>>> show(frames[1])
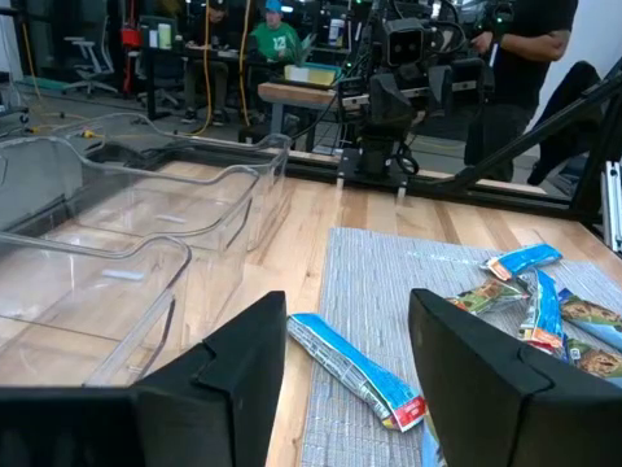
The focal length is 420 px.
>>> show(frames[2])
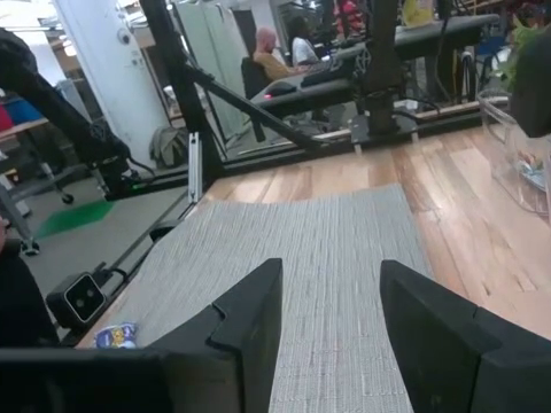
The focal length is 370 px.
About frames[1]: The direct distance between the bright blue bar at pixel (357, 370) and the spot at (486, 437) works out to 24.1 centimetres.
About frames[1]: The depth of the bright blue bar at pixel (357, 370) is 30.0 centimetres.
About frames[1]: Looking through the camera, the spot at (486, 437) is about 6.8 centimetres away.
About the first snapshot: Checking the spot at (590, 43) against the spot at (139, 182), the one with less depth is the spot at (139, 182).
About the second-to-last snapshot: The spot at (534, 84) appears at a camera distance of 223.6 centimetres.
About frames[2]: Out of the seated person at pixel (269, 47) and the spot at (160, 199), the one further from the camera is the seated person at pixel (269, 47).
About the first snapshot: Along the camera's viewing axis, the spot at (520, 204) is 72.7 centimetres out.
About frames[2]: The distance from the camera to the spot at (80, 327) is 42.0 centimetres.
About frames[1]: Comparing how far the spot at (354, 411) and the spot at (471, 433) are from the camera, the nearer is the spot at (471, 433).
